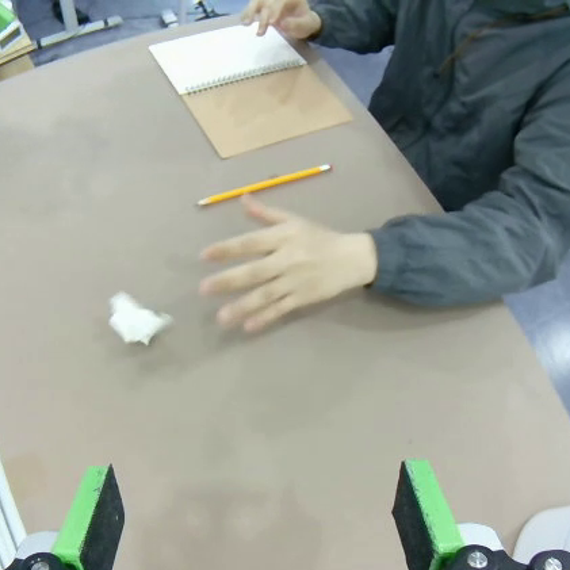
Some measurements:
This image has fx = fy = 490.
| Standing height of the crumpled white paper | 0.016 m |
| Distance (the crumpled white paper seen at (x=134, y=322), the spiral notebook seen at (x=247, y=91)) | 0.391 m |
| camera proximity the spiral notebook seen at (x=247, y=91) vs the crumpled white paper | the crumpled white paper |
